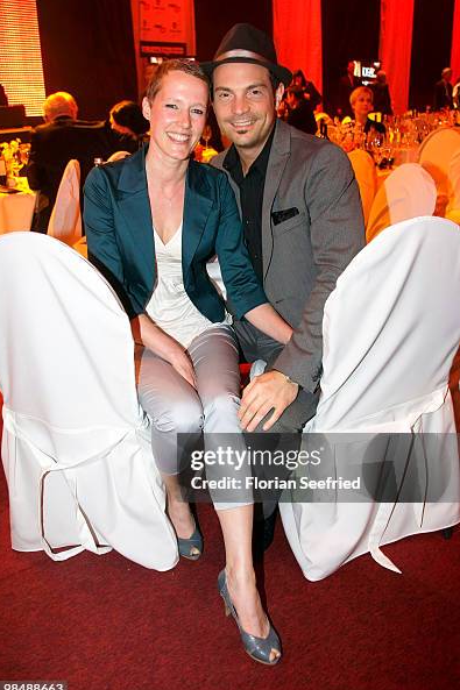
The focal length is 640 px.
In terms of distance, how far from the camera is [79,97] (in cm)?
923

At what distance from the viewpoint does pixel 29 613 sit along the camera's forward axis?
1759 millimetres

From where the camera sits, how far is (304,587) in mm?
1838

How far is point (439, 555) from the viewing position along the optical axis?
1936mm

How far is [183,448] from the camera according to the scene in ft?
5.74

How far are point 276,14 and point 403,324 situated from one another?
10.8 meters

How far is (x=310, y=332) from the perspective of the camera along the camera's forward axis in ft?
5.71

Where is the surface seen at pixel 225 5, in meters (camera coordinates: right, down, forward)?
(-0.07, -5.40, 10.15)

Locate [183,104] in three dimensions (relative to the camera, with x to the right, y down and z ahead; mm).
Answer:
(-131, -676, 1792)

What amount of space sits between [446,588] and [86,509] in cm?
105

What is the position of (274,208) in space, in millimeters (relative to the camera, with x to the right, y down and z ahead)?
(133, -410, 1916)

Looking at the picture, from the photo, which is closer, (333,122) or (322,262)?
(322,262)

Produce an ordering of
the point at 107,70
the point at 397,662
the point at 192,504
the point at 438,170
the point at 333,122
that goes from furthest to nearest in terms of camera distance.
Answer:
the point at 107,70 > the point at 333,122 > the point at 438,170 > the point at 192,504 > the point at 397,662

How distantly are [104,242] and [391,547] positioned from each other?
4.21 feet

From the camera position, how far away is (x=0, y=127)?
22.5 feet

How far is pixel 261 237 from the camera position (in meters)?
1.98

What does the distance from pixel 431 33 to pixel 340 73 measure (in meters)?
2.89

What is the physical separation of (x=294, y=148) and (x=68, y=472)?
1163mm

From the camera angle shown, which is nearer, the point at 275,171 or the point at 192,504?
the point at 275,171

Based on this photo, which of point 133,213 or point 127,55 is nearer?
point 133,213

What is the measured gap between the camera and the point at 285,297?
199 centimetres

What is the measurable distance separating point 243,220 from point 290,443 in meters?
0.74

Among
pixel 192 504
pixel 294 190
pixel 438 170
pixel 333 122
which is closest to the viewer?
pixel 294 190
